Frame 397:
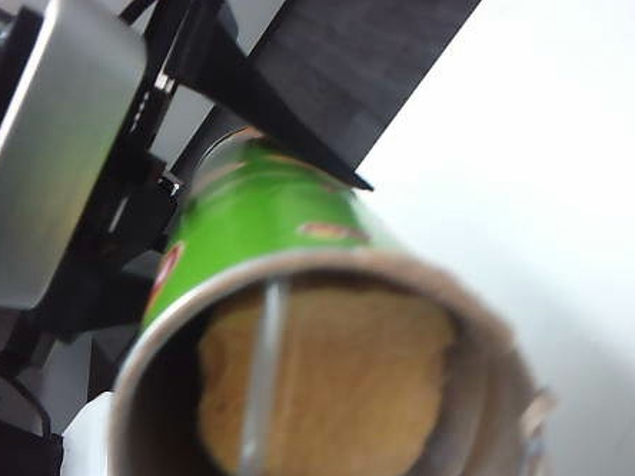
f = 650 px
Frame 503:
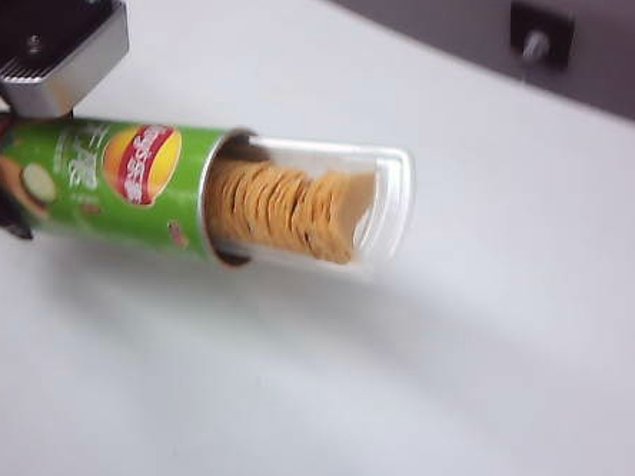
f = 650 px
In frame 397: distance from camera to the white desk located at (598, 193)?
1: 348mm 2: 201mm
1
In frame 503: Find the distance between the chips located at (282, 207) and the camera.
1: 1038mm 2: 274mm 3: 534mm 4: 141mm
2
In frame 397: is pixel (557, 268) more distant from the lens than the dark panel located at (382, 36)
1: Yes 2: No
2
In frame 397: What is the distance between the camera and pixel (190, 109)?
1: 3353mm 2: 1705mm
1
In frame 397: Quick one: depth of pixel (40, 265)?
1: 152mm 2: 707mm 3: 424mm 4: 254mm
1
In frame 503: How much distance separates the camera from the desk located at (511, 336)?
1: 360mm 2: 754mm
1
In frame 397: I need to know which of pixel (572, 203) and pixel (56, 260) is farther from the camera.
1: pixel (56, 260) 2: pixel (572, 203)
2
